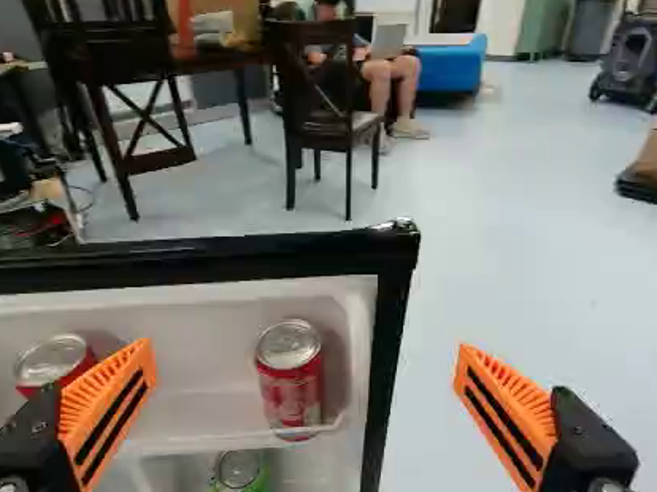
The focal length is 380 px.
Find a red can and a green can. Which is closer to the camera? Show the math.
Red can: pixel (289, 348), depth ≈ 30.2 cm
Green can: pixel (240, 480), depth ≈ 39.9 cm
Comparison: 30.2 < 39.9
Closer to the camera: red can
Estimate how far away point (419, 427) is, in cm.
103.3
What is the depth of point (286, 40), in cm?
158.1
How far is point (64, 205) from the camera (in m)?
1.558
